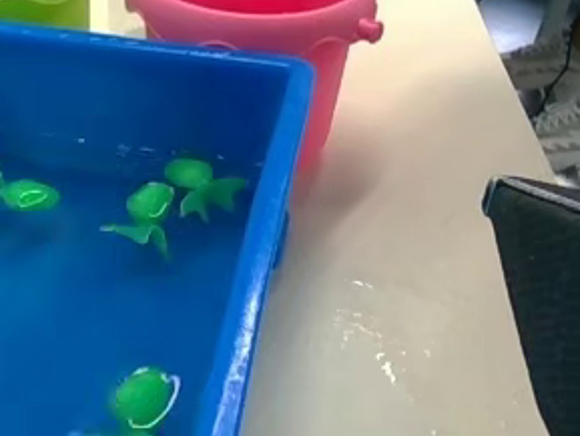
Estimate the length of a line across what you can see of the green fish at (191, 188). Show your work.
True size: about 3.1 cm
Opposite edges: (167, 177), (233, 207)
Size in the image = sqrt((233 - 167)^2 + (207 - 177)^2) = 72 px
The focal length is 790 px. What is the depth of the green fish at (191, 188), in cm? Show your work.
Depth = focal length * true size / size in the image = 790 * 3.1 / 72 = 34.0 cm
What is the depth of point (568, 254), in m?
0.082
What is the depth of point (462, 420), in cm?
28.0
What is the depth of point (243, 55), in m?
0.322
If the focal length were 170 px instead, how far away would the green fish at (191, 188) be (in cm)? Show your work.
Depth = focal length * true size / size in the image = 170 * 3.1 / 72 = 7.3 cm
